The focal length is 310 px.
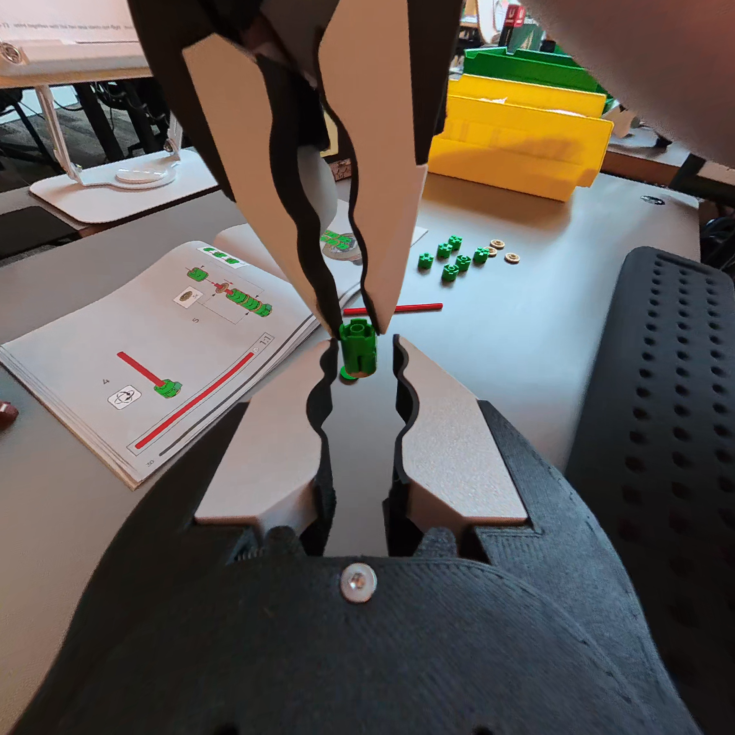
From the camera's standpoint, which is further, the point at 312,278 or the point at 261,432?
the point at 312,278

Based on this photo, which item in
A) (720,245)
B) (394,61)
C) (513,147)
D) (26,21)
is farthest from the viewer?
(720,245)

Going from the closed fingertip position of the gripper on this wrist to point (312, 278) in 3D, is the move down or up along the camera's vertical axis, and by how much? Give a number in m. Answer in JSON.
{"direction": "up", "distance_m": 0.021}

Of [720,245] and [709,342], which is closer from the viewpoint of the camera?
[709,342]

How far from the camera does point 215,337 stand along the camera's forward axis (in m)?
0.251

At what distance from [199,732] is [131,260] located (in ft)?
1.265

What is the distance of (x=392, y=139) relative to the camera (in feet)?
0.294

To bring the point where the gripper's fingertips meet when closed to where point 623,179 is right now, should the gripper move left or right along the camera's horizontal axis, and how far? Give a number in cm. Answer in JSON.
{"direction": "right", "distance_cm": 46.8}

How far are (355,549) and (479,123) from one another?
1.826ft

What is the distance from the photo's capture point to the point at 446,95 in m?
0.107

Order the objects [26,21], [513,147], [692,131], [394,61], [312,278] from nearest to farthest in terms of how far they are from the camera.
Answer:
[394,61], [312,278], [692,131], [26,21], [513,147]

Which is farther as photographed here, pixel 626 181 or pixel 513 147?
pixel 626 181

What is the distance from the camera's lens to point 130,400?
0.211 m

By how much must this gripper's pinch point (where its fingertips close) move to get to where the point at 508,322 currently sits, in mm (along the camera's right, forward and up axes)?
(133, 137, 28)

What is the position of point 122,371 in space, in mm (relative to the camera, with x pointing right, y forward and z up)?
(-180, 226, -3)

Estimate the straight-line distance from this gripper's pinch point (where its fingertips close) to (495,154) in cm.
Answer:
47.6

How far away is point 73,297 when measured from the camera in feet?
0.898

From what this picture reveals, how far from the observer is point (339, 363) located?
0.243 metres

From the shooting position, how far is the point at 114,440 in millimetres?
192

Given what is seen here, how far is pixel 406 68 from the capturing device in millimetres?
81

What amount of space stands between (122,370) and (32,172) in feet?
9.171

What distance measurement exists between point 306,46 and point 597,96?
66.7 cm

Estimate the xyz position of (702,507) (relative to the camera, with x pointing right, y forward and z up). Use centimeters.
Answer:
(18.2, 16.8, -7.6)

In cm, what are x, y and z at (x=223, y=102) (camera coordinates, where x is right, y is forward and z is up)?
(-4.4, 9.5, 8.2)

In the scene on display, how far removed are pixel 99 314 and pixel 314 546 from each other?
0.262 m

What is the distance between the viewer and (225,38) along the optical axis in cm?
8.8

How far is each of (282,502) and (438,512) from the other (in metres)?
0.033
